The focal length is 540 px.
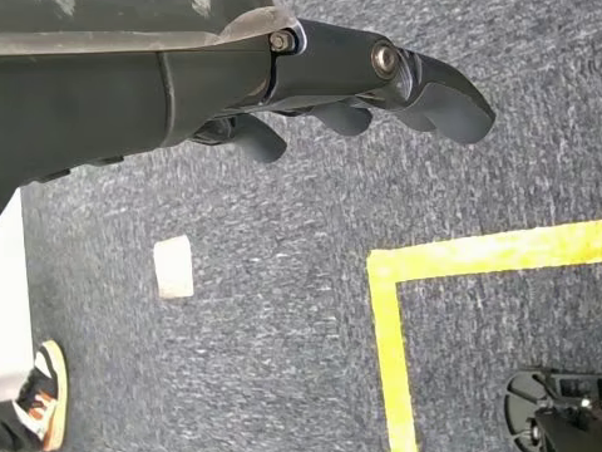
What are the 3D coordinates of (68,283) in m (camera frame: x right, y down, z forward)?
(-0.634, 0.157, 1.526)

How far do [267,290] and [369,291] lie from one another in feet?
0.757

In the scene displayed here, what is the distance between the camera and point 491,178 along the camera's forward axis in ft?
2.388

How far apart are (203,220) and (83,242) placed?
1.630ft

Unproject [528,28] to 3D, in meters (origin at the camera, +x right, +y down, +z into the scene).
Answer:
(0.297, -0.257, 0.681)

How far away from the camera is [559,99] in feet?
2.170

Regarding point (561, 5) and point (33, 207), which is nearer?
point (561, 5)

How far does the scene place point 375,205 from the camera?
0.855m

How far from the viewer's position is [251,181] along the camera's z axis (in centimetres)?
103.2

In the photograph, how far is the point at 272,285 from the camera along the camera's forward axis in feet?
3.328

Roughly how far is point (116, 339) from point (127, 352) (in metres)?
0.054

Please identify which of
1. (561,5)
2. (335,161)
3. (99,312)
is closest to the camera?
(561,5)

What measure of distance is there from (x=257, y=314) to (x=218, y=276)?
12.5 cm

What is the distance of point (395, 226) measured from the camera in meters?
0.834

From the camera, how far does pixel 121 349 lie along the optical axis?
137.6 cm

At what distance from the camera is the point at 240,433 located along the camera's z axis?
1.106 metres

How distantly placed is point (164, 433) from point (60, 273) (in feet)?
1.863

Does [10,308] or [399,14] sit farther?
[10,308]

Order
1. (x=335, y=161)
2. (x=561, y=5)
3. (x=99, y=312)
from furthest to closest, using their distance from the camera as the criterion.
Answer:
(x=99, y=312), (x=335, y=161), (x=561, y=5)

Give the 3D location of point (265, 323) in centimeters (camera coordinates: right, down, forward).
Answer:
(-6.6, 18.5, 103.4)

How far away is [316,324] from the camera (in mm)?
953

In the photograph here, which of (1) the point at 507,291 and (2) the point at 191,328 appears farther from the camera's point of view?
(2) the point at 191,328

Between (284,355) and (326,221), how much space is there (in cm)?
27.4
